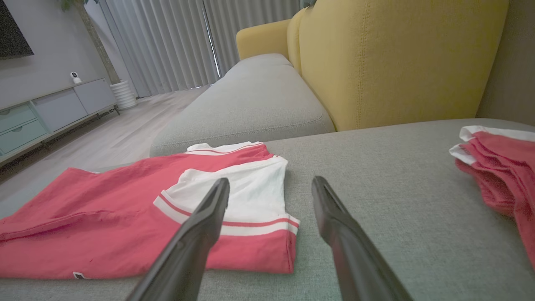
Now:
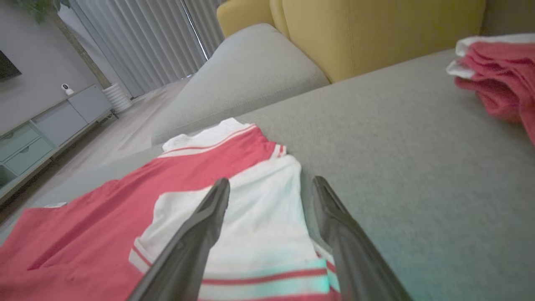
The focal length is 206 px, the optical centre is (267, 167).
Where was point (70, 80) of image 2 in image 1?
[81, 69]
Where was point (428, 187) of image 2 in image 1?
[422, 268]
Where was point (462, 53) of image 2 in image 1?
[465, 138]
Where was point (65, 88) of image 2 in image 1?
[74, 76]
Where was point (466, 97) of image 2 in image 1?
[464, 177]
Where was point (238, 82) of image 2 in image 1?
[247, 110]
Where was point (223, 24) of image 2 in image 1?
[240, 47]
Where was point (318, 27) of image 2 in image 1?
[331, 74]
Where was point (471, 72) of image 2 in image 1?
[472, 160]
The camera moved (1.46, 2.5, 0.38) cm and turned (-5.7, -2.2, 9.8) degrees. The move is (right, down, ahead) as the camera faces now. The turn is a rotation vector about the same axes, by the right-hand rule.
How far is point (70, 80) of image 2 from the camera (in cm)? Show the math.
Same point in image 1: (81, 69)
Lens distortion: too large to triangulate
Depth by eye ≈ 248.5 cm
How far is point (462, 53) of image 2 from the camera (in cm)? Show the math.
Same point in image 1: (465, 138)
Lens distortion: too large to triangulate
Depth by eye ≈ 18.4 cm
